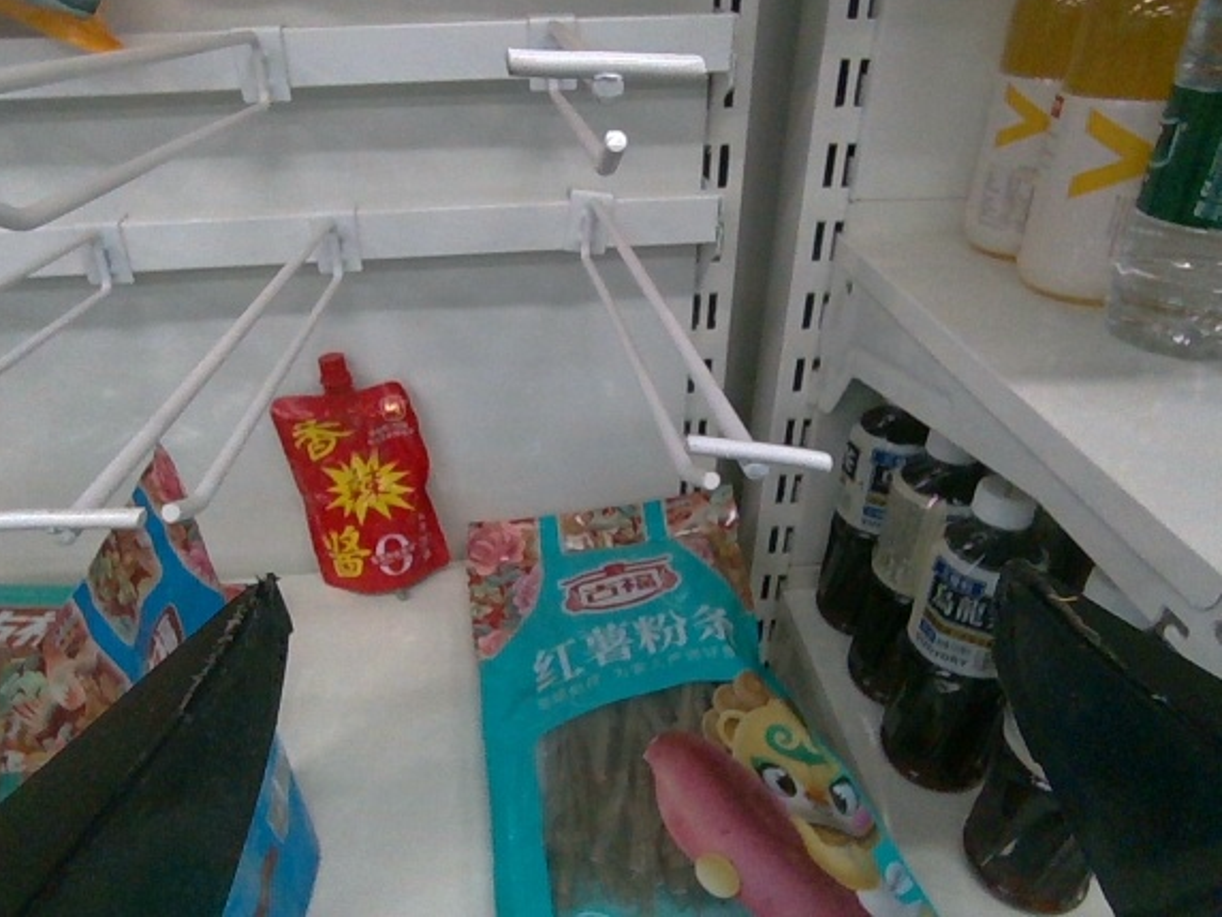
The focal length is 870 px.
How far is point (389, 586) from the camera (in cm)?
61.0
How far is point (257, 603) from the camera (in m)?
0.092
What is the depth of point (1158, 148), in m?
0.373
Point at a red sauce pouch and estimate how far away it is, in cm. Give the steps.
Pixel: (351, 441)
Edges: (302, 491), (426, 452)
Size in pixels = √((426 - 302)² + (491 - 452)²) = 130 px
Real size ≈ 8.9 cm
Depth = focal length × real size / size in pixels = 870 × 8.9 / 130 = 59.6 cm
